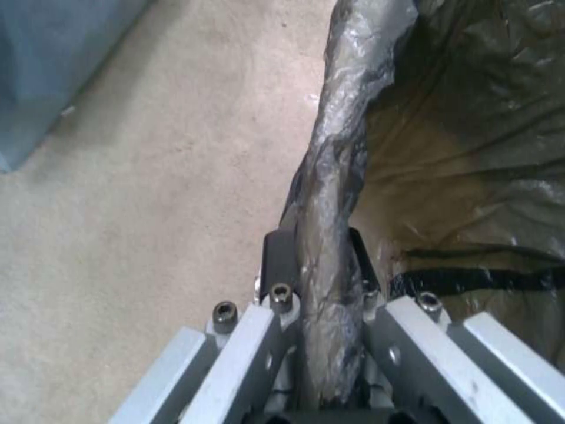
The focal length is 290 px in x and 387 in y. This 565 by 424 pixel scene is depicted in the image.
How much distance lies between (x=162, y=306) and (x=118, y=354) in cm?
6.6

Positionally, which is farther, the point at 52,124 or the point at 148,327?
the point at 52,124

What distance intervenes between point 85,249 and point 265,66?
17.75 inches

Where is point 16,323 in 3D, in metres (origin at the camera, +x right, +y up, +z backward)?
(-0.315, -0.094, -0.343)

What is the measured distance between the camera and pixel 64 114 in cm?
47.6

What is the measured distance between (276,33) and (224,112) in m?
0.26

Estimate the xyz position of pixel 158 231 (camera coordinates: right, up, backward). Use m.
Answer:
(-0.184, -0.015, -0.432)

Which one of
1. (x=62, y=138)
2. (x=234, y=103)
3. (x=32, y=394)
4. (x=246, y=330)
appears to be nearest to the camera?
(x=246, y=330)

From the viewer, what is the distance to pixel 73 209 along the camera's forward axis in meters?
0.42

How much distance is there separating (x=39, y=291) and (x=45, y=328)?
40mm

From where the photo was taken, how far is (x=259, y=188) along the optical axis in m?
0.51

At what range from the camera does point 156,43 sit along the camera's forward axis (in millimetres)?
595

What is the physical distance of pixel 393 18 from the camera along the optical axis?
0.12 m

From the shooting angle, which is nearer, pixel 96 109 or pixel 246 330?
pixel 246 330

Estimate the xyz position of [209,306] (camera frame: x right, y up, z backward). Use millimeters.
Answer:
(-99, -93, -405)

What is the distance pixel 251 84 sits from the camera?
61.2 centimetres

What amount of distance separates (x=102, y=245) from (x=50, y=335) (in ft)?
0.33

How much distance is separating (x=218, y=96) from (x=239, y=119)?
60 mm

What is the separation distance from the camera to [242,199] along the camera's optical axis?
1.613 feet

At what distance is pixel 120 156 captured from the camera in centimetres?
47.1

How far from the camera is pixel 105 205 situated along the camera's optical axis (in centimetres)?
43.1

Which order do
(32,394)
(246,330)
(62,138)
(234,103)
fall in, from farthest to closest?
1. (234,103)
2. (62,138)
3. (32,394)
4. (246,330)

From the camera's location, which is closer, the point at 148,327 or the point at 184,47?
the point at 148,327
